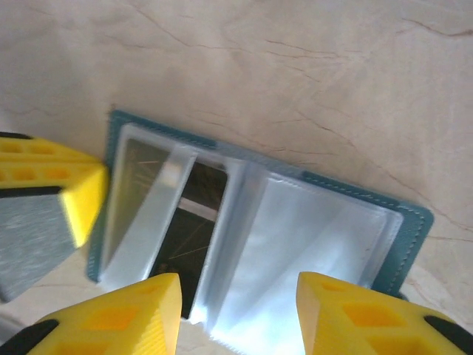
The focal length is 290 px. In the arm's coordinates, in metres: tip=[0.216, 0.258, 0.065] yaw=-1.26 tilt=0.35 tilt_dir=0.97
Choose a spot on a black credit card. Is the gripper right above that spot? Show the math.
Black credit card: pixel (194, 222)
Where the gripper would land: (257, 236)
Offset right in the picture ≈ -0.031 m
Offset up in the picture ≈ 0.005 m
Picture right, in the arm's axes = (cos(yaw), sin(yaw)) = (cos(-1.26), sin(-1.26)) = (0.306, -0.952)
Picture up, in the arm's axes = (-sin(yaw), cos(yaw)) = (0.952, 0.306)
Move = offset right * picture right + offset up * picture up = -0.031 * (0.306, -0.952) + 0.005 * (0.952, 0.306) = (-0.005, 0.031) m
New position = tip + move = (0.216, 0.258) + (-0.005, 0.031) = (0.211, 0.289) m
Length of the move = sqrt((-0.005)^2 + 0.031^2) = 0.031 m
Lined up (within 0.02 m)? 0.031 >= 0.02, so no
